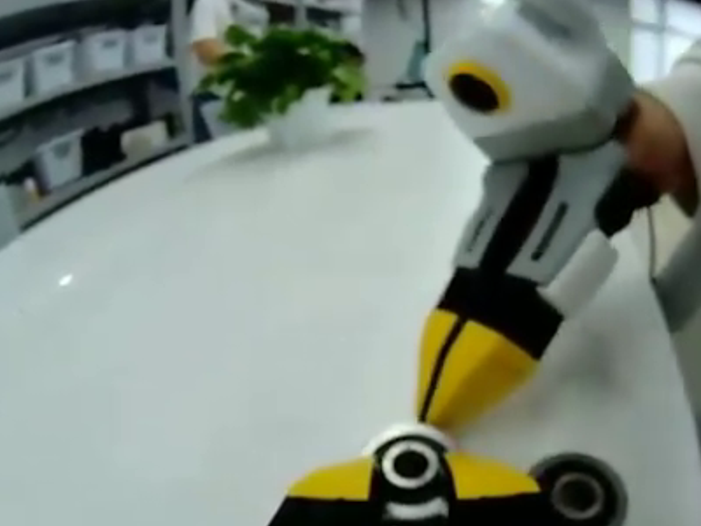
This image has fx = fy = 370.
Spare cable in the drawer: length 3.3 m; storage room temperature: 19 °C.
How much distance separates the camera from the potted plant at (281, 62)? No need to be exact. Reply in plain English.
It's roughly 66 cm from the lens.
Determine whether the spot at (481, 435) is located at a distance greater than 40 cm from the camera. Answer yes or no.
No.
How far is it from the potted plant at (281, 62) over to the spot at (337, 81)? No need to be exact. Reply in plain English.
I'd say 12 cm.
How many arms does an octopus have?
An octopus has eight arms.
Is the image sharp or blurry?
The image is rather blurry, with little fine detail.
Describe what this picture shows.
A person's hand holds a grey, black and yellow device over a white table, with a leafy plant and shelves of bins in the background.
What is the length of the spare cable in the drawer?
3.3 m
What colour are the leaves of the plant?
Green
